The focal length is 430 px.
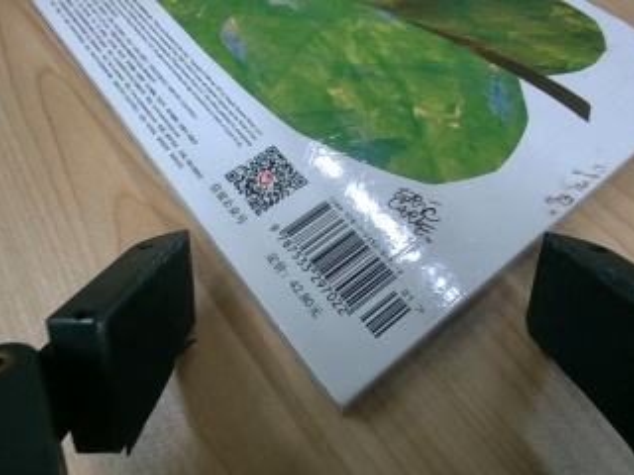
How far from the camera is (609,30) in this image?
0.121 metres

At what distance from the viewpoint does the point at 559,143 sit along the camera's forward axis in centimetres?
10.5

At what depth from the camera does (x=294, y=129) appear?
11.1 cm

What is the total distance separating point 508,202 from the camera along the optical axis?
100 mm

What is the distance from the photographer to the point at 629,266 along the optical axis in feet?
0.233

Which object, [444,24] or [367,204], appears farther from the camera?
[444,24]

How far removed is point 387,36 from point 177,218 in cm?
7.7

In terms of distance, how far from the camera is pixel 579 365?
75 mm

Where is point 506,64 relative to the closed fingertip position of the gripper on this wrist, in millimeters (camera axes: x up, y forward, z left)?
(53, 3, -42)

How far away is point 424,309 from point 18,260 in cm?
10.1

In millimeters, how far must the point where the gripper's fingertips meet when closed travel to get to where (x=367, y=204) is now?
18

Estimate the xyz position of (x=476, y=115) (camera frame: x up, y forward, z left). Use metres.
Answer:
(0.031, 0.109, -0.040)

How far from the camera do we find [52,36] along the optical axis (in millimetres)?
145

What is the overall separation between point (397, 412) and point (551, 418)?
0.033 m

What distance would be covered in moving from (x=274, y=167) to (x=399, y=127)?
0.033 meters

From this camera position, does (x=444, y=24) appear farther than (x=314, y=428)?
Yes

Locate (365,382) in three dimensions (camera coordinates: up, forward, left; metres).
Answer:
(-0.029, 0.086, -0.010)

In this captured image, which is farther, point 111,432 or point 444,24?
point 444,24

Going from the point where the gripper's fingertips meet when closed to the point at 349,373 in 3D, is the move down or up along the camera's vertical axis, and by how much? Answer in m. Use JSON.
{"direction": "down", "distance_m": 0.021}

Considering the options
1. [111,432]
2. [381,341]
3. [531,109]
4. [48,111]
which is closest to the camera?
[111,432]

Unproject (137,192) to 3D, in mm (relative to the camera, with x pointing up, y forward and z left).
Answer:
(12, 117, 49)

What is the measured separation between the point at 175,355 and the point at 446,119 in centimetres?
8.4

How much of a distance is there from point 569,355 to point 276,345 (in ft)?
0.194

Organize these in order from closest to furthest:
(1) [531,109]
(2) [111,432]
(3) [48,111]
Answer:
(2) [111,432]
(1) [531,109]
(3) [48,111]

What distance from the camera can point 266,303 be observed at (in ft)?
0.305

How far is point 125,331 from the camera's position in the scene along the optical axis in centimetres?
6.4

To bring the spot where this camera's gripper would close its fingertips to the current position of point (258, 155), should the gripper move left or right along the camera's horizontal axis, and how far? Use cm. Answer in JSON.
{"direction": "left", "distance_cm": 2.4}
